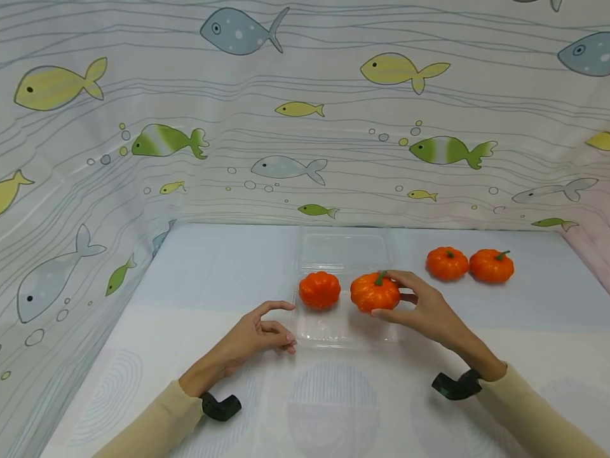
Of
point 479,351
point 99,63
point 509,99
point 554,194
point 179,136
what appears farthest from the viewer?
point 554,194

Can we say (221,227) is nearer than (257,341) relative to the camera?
No

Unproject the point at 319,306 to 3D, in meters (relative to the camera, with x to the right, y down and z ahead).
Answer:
(0.028, 0.164, 0.566)

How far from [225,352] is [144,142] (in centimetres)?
44.7

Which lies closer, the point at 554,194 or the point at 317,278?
the point at 317,278

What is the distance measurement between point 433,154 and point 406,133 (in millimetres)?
82

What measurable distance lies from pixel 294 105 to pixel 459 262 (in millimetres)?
484

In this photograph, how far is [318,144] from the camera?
0.622 metres

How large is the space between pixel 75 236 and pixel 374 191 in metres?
0.575

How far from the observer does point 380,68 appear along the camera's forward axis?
1.669 ft

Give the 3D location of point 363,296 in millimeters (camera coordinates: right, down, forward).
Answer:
(94, 121, 478)

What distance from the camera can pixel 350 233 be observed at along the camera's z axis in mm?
748

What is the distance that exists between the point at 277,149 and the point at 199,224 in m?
0.326

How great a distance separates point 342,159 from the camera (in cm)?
64.8

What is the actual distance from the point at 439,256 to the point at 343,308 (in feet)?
0.804

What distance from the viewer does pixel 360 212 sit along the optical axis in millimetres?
745

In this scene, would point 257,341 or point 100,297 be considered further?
point 100,297

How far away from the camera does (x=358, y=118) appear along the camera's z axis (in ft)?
1.886

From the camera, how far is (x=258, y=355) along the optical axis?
53.2 cm

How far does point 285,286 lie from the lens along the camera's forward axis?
24.96 inches

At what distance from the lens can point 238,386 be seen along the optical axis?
19.34 inches

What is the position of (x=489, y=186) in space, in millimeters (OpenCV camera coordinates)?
(418, -108, 662)

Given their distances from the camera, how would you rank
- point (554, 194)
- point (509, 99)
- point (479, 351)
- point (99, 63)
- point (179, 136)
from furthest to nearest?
point (554, 194) → point (179, 136) → point (509, 99) → point (99, 63) → point (479, 351)
